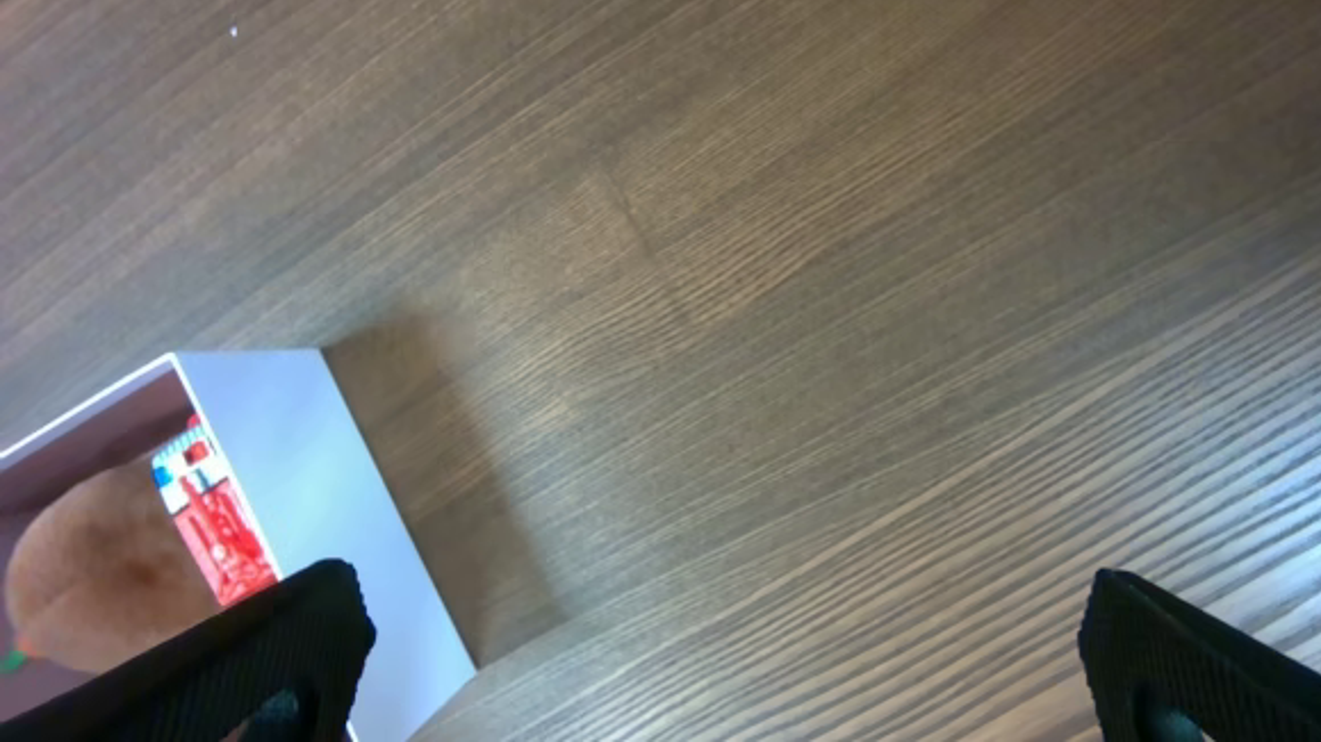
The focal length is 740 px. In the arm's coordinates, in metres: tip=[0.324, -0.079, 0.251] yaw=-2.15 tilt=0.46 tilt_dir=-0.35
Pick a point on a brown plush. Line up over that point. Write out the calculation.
Brown plush: at (108, 592)
Where the gripper would land: (786, 413)
Error right in the picture ≈ -0.294 m
Error up in the picture ≈ -0.078 m
Picture right, in the arm's axes = (cos(yaw), sin(yaw)) = (cos(-2.15), sin(-2.15)) = (-0.547, -0.837)
Picture up, in the arm's axes = (-sin(yaw), cos(yaw)) = (0.837, -0.547)
Move = error right × picture right + error up × picture up = -0.294 × (-0.547, -0.837) + (-0.078) × (0.837, -0.547) = (0.096, 0.289) m
Goal = tip + move = (0.324, -0.079) + (0.096, 0.289) = (0.420, 0.210) m
Distance to move = √(0.096² + 0.289²) = 0.305 m
Lined up to begin with (within 0.02 m)? 0.305 ≥ 0.02, so no
